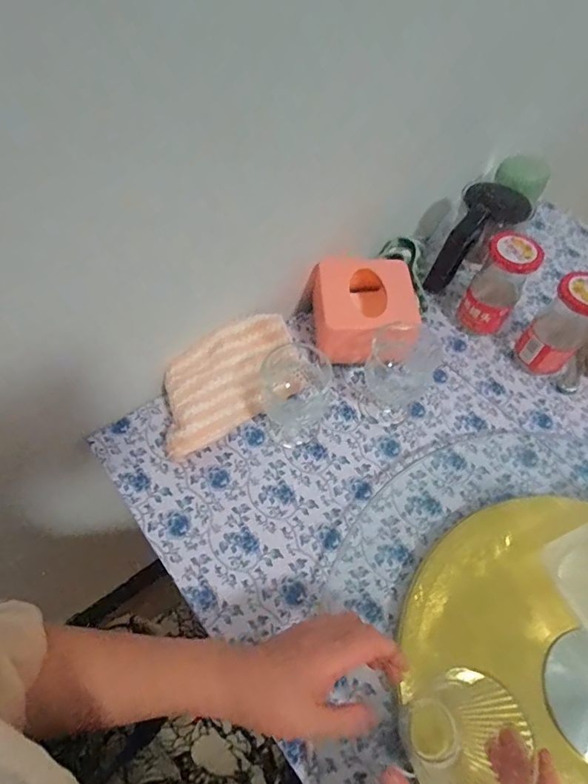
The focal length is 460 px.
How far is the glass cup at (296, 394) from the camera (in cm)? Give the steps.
Endpoints: (295, 341), (295, 446)
Actual span ≈ 11.0 cm
Apparent span = 446 - 341 = 105 px
Distance from the camera = focal length · actual span / apparent span = 460 · 11.0 / 105 = 48.2 cm
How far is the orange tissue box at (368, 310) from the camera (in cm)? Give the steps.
Endpoints: (312, 312), (420, 312)
Actual span ≈ 12.6 cm
Apparent span = 420 - 312 = 108 px
Distance from the camera = focal length · actual span / apparent span = 460 · 12.6 / 108 = 53.7 cm
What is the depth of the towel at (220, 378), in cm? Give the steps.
Endpoints: (281, 316), (169, 457)
Actual span ≈ 19.8 cm
Apparent span = √((281 - 169)² + (457 - 316)²) = 180 px
Distance from the camera = focal length · actual span / apparent span = 460 · 19.8 / 180 = 50.6 cm
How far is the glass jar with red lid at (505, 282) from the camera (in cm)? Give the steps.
Endpoints: (524, 235), (475, 334)
Actual span ≈ 13.3 cm
Apparent span = √((524 - 475)² + (334 - 235)²) = 110 px
Distance from the camera = focal length · actual span / apparent span = 460 · 13.3 / 110 = 55.6 cm
